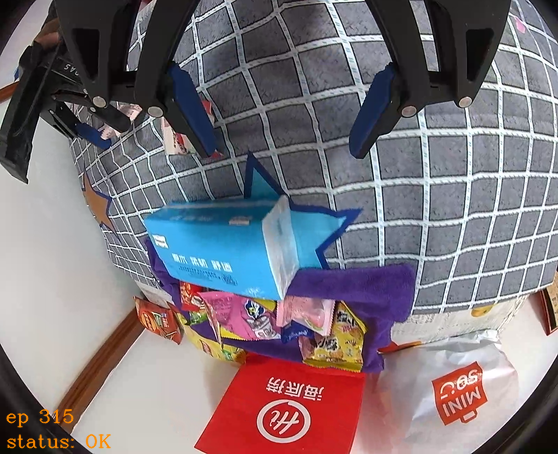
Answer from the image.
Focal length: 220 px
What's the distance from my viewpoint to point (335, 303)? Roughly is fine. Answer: I'd estimate 22cm.
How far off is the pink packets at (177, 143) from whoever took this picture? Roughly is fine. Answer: It's 19cm away.
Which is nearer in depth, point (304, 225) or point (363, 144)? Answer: Point (363, 144), it seems.
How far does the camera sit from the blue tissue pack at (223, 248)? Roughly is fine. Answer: Approximately 17cm.
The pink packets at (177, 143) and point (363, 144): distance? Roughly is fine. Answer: That's roughly 17cm.
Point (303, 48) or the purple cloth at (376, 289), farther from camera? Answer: The purple cloth at (376, 289) is further.
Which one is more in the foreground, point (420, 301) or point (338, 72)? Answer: Point (338, 72), by the look of it.
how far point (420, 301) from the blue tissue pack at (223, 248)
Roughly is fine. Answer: My estimate is 22cm.
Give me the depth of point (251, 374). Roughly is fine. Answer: 30cm or so.
